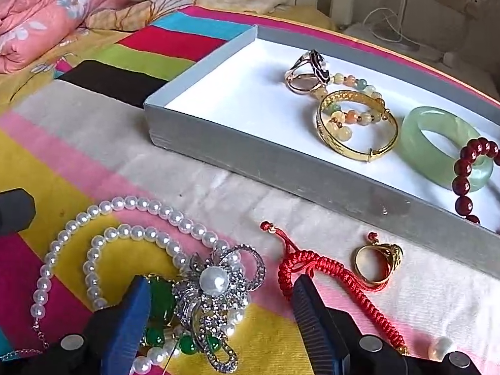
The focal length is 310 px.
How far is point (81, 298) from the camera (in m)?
0.13
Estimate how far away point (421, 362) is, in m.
0.07
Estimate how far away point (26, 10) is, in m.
0.69
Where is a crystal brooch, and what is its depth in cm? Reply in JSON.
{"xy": [220, 282], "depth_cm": 12.0}
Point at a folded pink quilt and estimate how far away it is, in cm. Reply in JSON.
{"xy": [17, 18], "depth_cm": 67.8}
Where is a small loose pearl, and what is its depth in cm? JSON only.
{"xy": [440, 348], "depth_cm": 10.1}
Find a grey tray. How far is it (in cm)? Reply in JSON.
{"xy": [270, 170], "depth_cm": 16.3}
